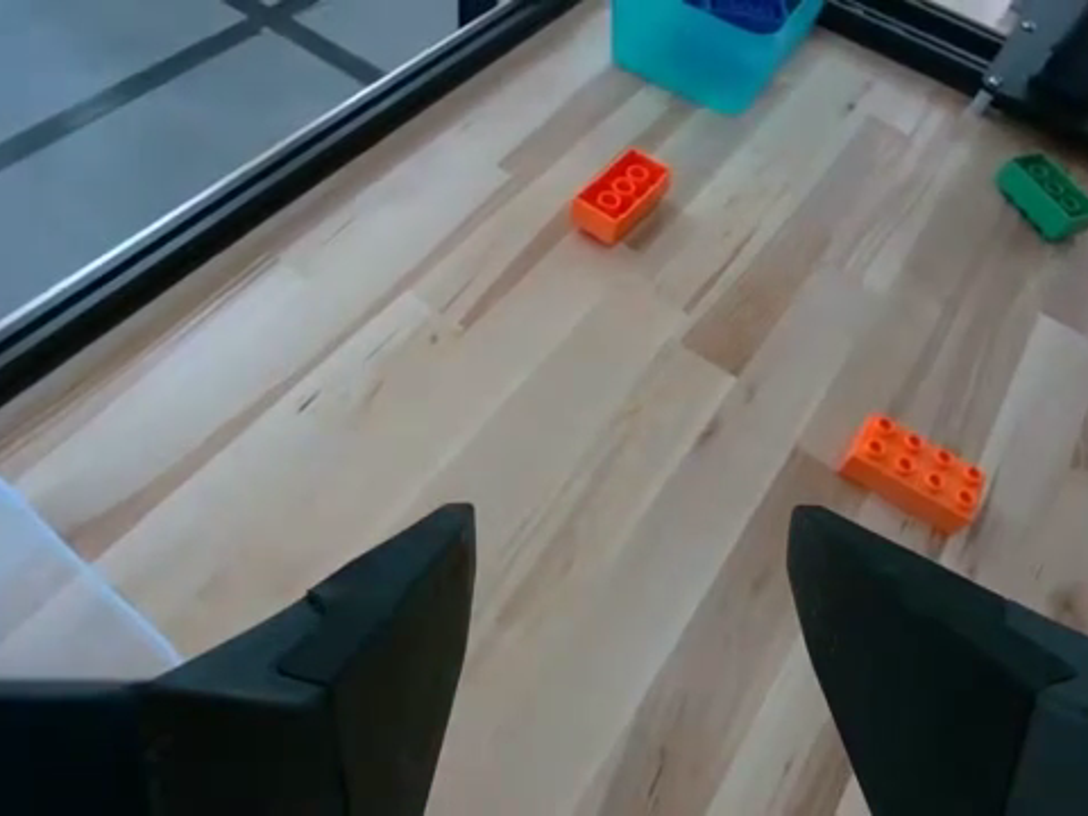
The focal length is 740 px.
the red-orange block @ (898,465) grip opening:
4 centimetres.
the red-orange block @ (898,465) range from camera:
36 centimetres.
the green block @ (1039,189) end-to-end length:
6 centimetres.
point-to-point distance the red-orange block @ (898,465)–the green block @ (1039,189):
27 centimetres.
